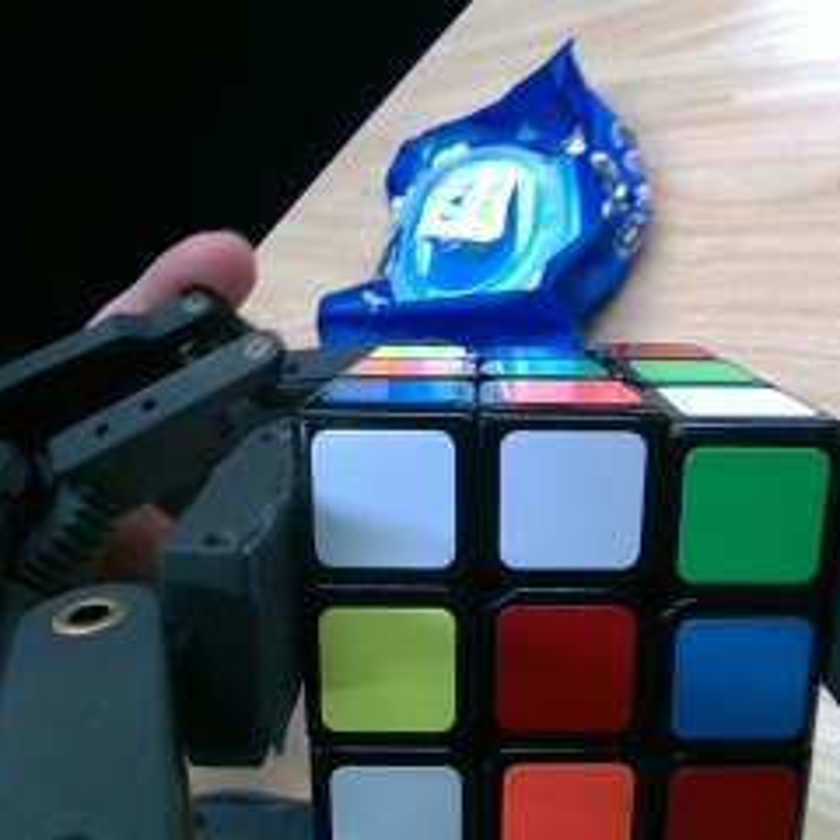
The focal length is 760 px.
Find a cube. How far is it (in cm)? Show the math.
Pixel: (568, 666)
Opposite edges: (306, 591), (831, 591)
Apparent span = 831 - 306 = 525 px
Real span ≈ 5.6 cm
Depth = focal length · real span / apparent span = 760 · 5.6 / 525 = 8.1 cm
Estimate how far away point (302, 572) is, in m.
0.080
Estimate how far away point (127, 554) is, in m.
0.163
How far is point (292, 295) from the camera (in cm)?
45.4
